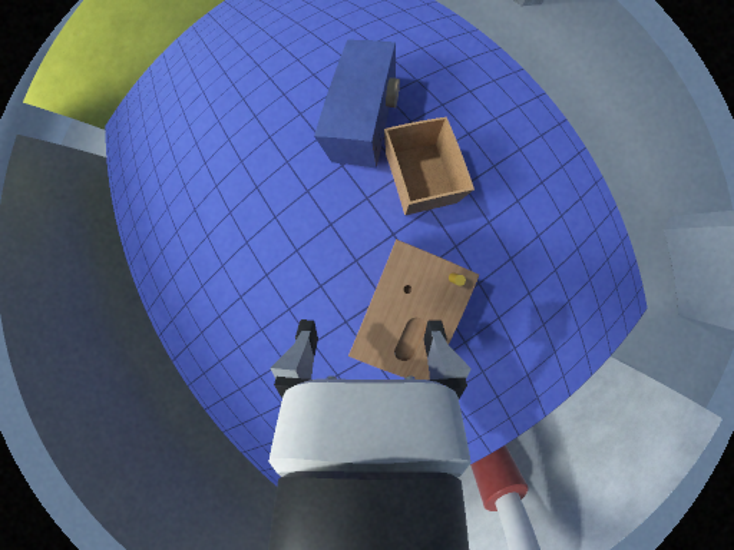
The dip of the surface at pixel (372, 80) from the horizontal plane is 0°.
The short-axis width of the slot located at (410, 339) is 1.8 cm.
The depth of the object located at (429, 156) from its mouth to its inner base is 6.0 cm.
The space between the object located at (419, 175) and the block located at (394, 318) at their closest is 3.3 cm.
